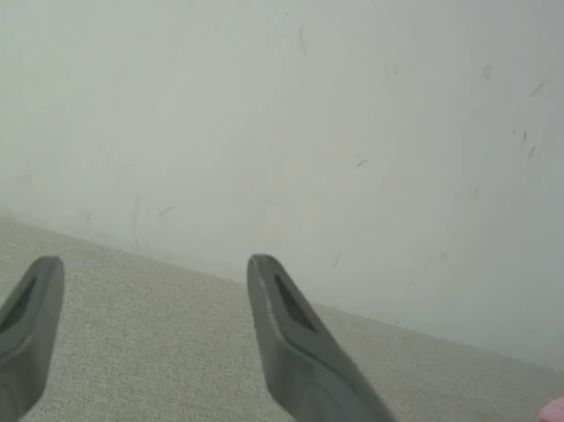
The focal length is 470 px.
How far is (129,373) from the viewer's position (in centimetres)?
28.2

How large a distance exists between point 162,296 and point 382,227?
0.33 meters

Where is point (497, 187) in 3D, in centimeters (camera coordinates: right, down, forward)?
(24.8, -2.8, 62.6)

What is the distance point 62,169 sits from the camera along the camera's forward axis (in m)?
0.53

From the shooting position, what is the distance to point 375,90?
21.66 inches

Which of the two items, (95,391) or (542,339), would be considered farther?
(542,339)

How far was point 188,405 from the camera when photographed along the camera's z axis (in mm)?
279

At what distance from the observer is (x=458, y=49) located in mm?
546

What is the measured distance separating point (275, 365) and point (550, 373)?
55.1 cm

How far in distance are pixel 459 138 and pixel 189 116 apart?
12.12 inches

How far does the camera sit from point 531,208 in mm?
646

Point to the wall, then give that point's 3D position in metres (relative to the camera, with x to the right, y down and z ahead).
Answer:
[176, 42], at (-0.113, -0.182, 0.492)

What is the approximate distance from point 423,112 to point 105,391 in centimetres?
45.5

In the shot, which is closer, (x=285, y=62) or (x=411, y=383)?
(x=411, y=383)

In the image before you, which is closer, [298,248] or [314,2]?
[314,2]

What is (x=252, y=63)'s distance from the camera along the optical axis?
20.28 inches

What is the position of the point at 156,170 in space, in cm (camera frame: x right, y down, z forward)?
(-15.0, -4.9, 55.0)

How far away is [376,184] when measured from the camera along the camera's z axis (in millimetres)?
601
